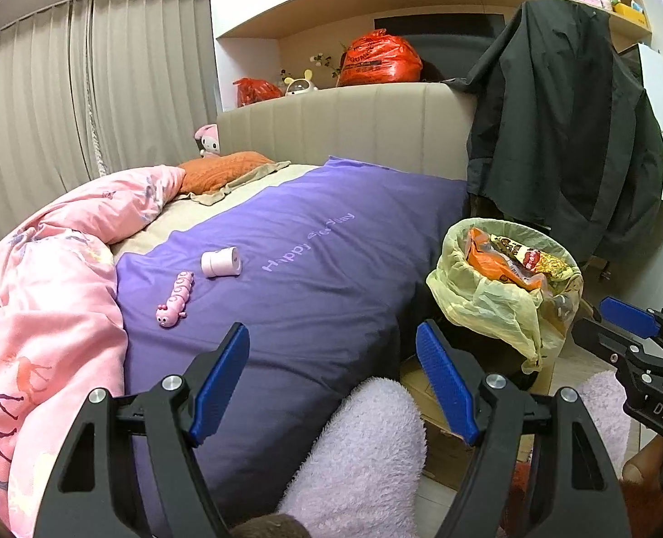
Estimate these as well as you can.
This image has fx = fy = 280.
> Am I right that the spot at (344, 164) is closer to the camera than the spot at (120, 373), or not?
nope
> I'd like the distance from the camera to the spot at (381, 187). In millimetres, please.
775 mm
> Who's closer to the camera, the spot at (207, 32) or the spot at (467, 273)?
the spot at (467, 273)
